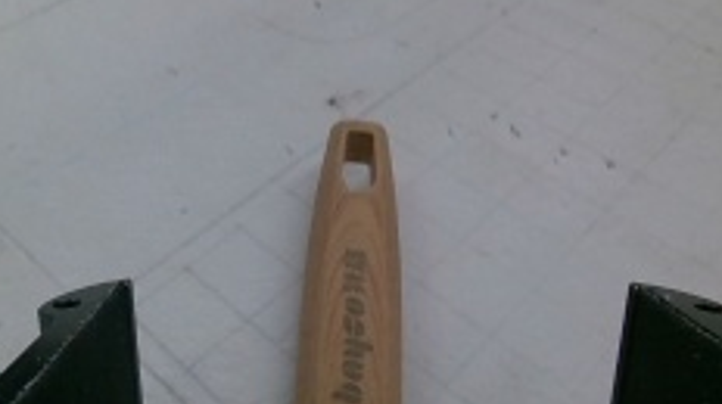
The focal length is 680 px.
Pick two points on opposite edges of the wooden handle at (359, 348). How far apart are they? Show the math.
Physical span ≈ 2.2 cm
Opposite edges: (299, 346), (399, 350)
Span in the image = √((399 − 299)² + (350 − 346)²) = 100 px
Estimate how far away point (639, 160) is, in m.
0.214
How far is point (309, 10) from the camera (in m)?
0.261
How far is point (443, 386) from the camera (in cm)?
16.5
